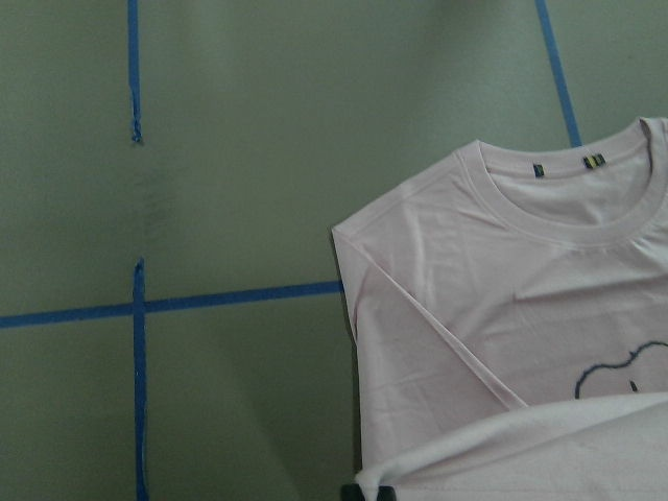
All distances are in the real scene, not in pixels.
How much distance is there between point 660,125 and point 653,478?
32.0 centimetres

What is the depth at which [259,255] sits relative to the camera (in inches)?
16.38

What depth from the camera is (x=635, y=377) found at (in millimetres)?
392

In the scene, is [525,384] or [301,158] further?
[301,158]

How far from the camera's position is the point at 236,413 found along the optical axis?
388 mm

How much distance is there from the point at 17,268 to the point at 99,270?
0.233 feet

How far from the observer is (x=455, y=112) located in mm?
445

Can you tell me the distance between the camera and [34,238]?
0.42 m

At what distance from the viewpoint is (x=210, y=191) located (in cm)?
42.8

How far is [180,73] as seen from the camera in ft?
1.49

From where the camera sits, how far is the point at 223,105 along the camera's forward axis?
0.45 metres

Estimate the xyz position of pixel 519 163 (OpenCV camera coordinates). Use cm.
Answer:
(16.5, -8.1, 43.4)

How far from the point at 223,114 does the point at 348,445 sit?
0.31 m

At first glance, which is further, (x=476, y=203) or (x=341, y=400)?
(x=476, y=203)

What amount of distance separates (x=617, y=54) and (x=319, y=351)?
15.47 inches

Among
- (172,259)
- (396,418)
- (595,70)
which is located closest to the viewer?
(396,418)

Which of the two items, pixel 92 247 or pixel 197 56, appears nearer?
pixel 92 247

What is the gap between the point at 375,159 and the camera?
0.44m

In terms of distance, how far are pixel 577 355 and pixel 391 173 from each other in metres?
0.22

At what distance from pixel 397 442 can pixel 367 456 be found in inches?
1.00

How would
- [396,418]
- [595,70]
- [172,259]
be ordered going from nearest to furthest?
[396,418], [172,259], [595,70]

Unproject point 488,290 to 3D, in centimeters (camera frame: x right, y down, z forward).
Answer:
(13.0, 3.1, 40.8)

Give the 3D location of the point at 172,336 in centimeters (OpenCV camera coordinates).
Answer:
(-13.3, 6.9, 40.1)
